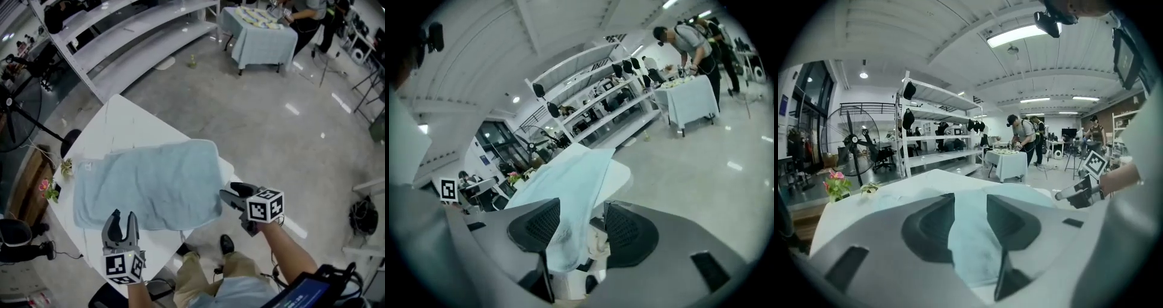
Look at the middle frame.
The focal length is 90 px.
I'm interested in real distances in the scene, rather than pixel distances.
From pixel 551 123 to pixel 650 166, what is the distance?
23.211 feet

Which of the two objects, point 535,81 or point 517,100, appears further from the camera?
point 517,100

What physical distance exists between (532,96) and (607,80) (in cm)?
690.8

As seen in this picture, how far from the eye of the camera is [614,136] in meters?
1.878

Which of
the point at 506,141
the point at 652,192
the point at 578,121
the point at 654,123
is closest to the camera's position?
the point at 652,192

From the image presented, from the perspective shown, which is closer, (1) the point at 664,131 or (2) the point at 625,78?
(1) the point at 664,131

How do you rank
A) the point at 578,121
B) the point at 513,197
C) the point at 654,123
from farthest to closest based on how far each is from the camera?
the point at 578,121 → the point at 654,123 → the point at 513,197

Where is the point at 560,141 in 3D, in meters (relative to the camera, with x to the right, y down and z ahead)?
(-0.691, -0.439, 2.852)

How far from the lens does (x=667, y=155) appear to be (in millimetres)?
862

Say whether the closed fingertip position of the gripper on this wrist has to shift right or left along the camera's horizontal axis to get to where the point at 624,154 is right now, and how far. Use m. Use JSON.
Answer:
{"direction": "right", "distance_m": 0.706}

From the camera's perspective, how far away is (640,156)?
3.829ft

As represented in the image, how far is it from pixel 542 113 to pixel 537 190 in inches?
295.65

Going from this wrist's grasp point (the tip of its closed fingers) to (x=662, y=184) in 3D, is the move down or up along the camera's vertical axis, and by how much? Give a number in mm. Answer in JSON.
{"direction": "down", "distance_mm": 217}

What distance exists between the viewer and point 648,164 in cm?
97.7

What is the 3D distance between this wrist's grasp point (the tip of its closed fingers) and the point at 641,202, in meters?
0.881

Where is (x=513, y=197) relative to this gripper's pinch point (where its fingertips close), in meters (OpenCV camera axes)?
(-0.513, 0.264, 0.453)

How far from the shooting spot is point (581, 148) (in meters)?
0.457

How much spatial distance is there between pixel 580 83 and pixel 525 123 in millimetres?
6908

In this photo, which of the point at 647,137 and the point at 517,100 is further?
the point at 517,100

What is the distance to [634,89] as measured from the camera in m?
1.718

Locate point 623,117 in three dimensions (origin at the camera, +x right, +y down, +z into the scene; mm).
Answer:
(1065, -982, 2147)

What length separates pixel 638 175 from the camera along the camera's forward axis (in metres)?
0.955

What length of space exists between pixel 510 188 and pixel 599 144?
3.641m

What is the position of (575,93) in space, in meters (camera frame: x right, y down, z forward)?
(-0.151, -1.326, 1.706)

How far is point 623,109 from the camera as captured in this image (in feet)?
4.595

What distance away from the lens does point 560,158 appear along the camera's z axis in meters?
0.596

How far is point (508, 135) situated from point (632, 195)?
717.2cm
